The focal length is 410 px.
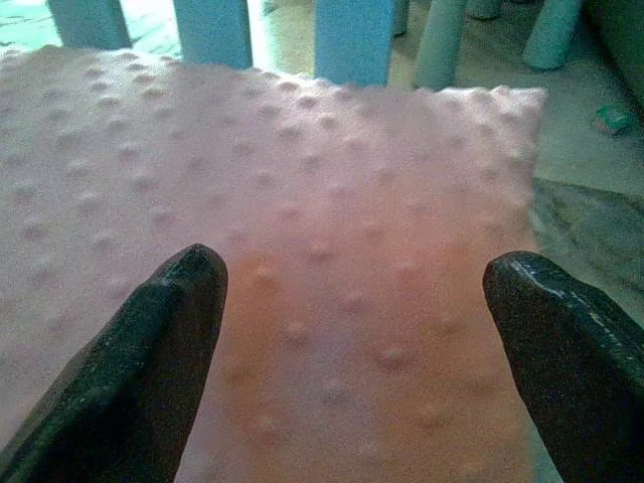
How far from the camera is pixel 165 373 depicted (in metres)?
0.066

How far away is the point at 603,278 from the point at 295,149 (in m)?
0.592

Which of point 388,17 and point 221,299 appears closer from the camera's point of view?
point 221,299

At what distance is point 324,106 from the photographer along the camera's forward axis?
20.8cm

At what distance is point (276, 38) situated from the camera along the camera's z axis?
0.910 m

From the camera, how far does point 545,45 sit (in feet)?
2.799

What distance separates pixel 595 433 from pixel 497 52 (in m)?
0.983

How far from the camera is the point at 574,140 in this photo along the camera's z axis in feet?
2.692

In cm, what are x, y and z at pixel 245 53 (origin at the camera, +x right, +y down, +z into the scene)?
(-4.2, -9.8, 22.0)

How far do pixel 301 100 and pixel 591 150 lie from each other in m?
0.812

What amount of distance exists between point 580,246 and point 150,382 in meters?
0.712

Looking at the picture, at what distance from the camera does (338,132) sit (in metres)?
0.194

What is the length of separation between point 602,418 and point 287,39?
0.970 meters

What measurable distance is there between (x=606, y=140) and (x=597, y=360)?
0.947 metres

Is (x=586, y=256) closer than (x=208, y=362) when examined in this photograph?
No

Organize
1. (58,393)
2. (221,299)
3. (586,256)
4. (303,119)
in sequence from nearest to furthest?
1. (58,393)
2. (221,299)
3. (303,119)
4. (586,256)

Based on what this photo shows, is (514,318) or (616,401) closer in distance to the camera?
(616,401)

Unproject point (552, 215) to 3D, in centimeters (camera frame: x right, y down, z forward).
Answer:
(38.3, -3.3, 68.4)

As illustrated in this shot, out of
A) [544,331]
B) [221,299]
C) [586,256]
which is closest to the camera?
[544,331]

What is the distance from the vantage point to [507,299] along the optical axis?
3.60 inches

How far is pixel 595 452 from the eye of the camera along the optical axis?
66 mm

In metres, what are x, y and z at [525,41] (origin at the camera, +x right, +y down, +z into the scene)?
(0.441, -0.422, 0.892)

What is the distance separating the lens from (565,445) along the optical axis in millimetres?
73
